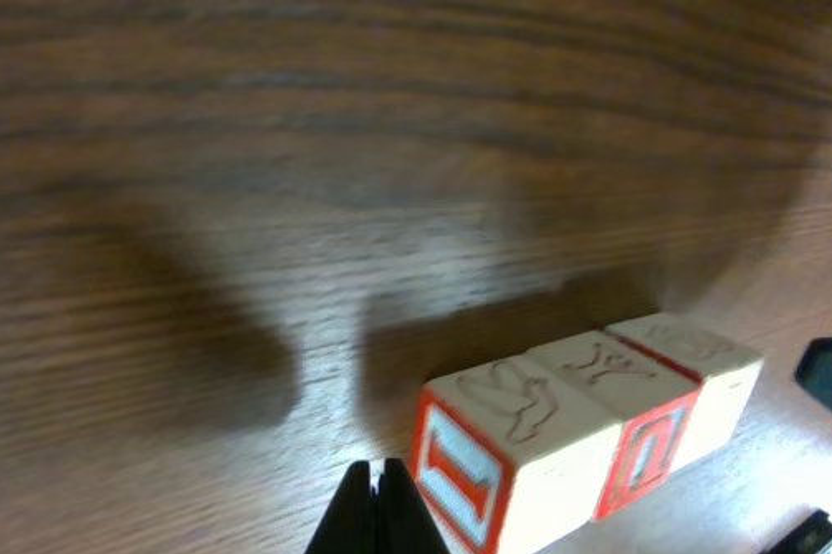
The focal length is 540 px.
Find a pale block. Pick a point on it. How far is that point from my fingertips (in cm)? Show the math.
Where the fingertips would meet: at (376, 489), depth ≈ 9.5 cm
Pale block: at (698, 353), depth ≈ 14.1 cm
Forward = object depth - fingertip depth = 14.1 - 9.5 = 4.6 cm
Right of the fingertips ≈ 8.5 cm
Down from the fingertips ≈ -1.9 cm
Total distance = sqrt(forward^2 + right^2 + down^2) = sqrt(4.6^2 + 8.5^2 + (-1.9)^2) = 9.8 cm
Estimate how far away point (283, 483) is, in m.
0.109
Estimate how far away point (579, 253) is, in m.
0.131
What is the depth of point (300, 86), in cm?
7.9
